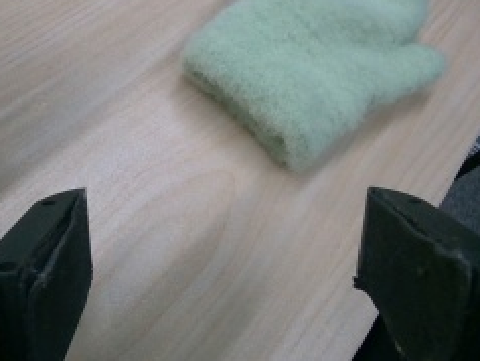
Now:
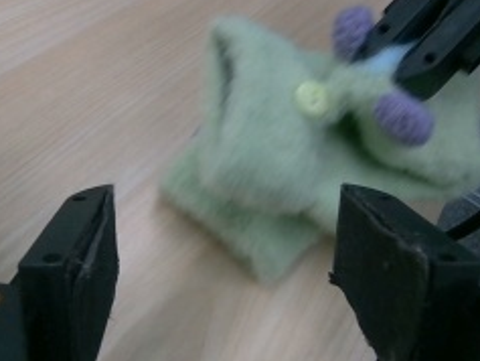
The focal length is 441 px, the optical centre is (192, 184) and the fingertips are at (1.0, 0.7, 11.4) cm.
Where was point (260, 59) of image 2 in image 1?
out of view
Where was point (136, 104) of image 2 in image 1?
out of view
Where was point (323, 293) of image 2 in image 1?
[355, 187]
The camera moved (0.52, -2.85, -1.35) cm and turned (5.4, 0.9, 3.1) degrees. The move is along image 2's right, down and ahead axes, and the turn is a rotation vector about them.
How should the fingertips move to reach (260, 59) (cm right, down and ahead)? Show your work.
Match in image 1: out of view, so can't triangulate
Depth by eye ~ 13.0 cm
Right of the camera = (x - centre x) * depth / focal length = (260 - 192) * 13.0 / 441 = 2.0 cm
Down from the camera = (y - centre y) * depth / focal length = (59 - 184) * 13.0 / 441 = -3.7 cm
From the fingertips = (right, down, depth) - fingertips = (2.0, -3.7, 13.0) - (1.0, 0.7, 11.4) = (1.0, -4.4, 1.6) cm
Between the fingers? no
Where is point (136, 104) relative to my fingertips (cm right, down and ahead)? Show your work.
Match in image 1: out of view, so can't triangulate
Depth by eye ~ 20.0 cm
Right of the camera = (x - centre x) * depth / focal length = (136 - 192) * 20.0 / 441 = -2.5 cm
Down from the camera = (y - centre y) * depth / focal length = (104 - 184) * 20.0 / 441 = -3.6 cm
From the fingertips = (right, down, depth) - fingertips = (-2.5, -3.6, 20.0) - (1.0, 0.7, 11.4) = (-3.5, -4.3, 8.6) cm
Between the fingers? no
